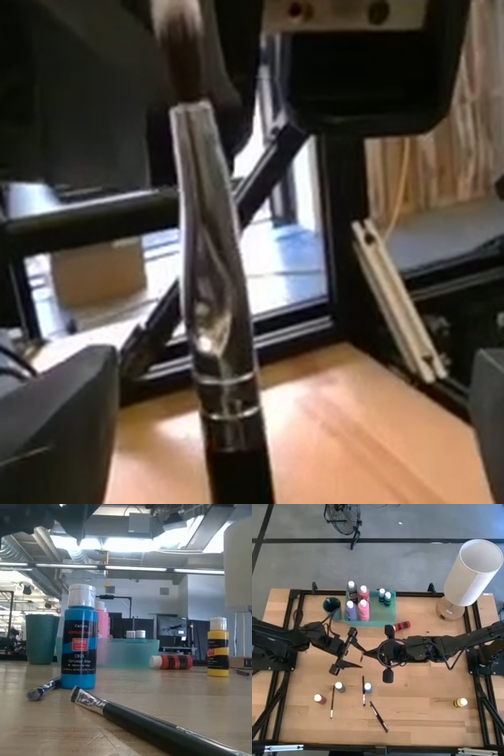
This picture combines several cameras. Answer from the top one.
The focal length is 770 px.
Operator: Which of the two, point 280,464 or point 202,109, is further from the camera?
Robot: point 280,464
Operator: What is the distance between the camera and the thin dark paintbrush at pixel 232,432 in centimetres?
Robot: 9.1 cm
Operator: I'm trying to tell which is farther from the camera, point 462,147 or point 122,362.
Robot: point 462,147
Operator: Please tell me the depth of point 469,152 as seen from the camera. [centimetres]
Robot: 361.5 cm
Operator: Okay, how far behind point 32,481 does point 386,160 sit in centimetres?
Robot: 351.5 cm
Operator: Distance from point 122,362 to point 462,147 in centimetres?
Robot: 322.2 cm
Operator: Roughly how far is the thin dark paintbrush at pixel 232,432 from point 386,160 in the actual scene in centimetres?
Robot: 358.0 cm
